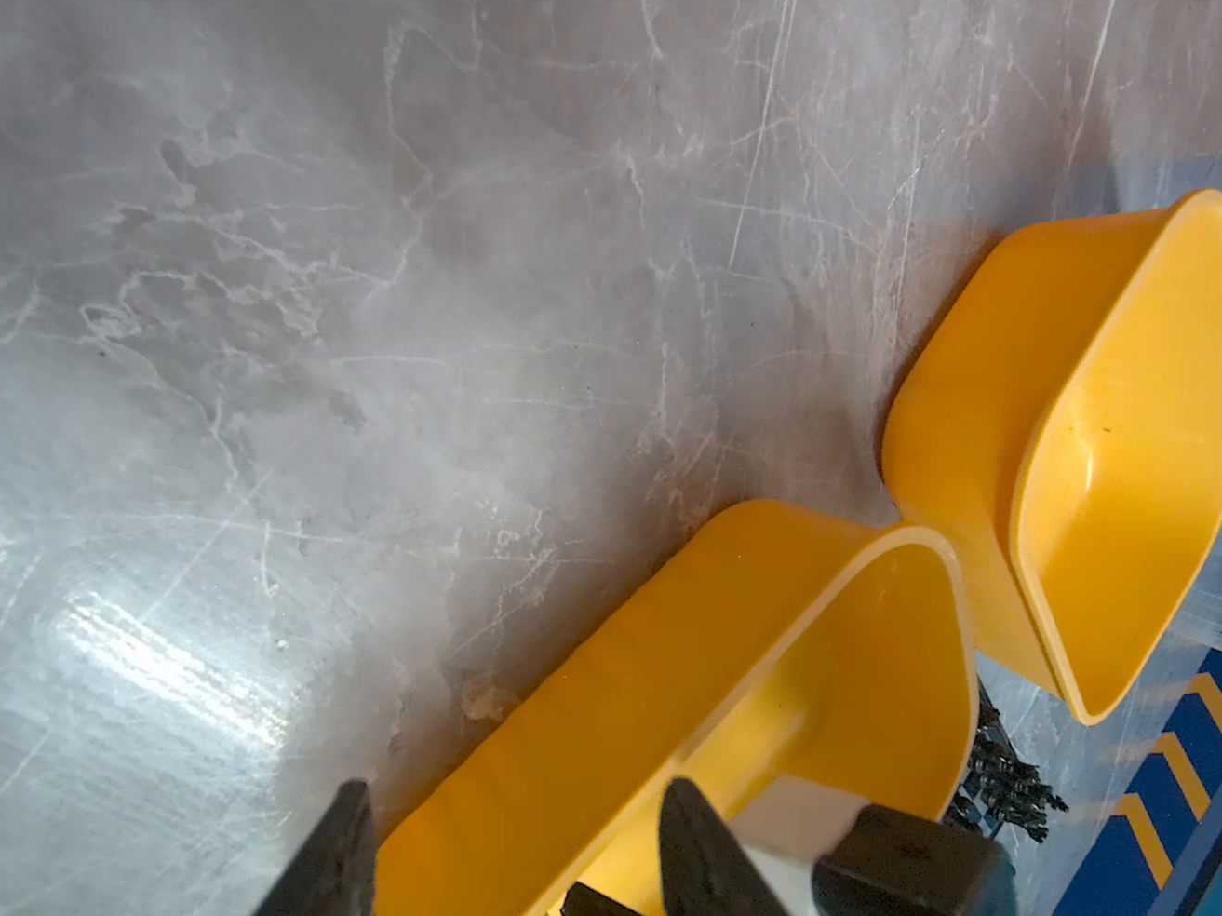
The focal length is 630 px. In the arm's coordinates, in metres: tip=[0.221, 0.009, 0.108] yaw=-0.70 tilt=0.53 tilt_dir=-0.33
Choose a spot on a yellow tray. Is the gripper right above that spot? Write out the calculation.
Yellow tray: pixel (1054, 337)
Spot straight below the gripper: (345, 559)
Offset right in the picture: about 0.253 m
Offset up in the picture: about 0.050 m
Picture right, in the arm's axes = (cos(yaw), sin(yaw)) = (cos(-0.70), sin(-0.70)) = (0.765, -0.644)
Picture up, in the arm's axes = (-sin(yaw), cos(yaw)) = (0.644, 0.765)
Move = offset right * picture right + offset up * picture up = 0.253 * (0.765, -0.644) + 0.050 * (0.644, 0.765) = (0.226, -0.125) m
New position = tip + move = (0.221, 0.009) + (0.226, -0.125) = (0.447, -0.116) m
Length of the move = sqrt(0.226^2 + (-0.125)^2) = 0.258 m
Lined up (within 0.02 m)? 0.258 >= 0.02, so no
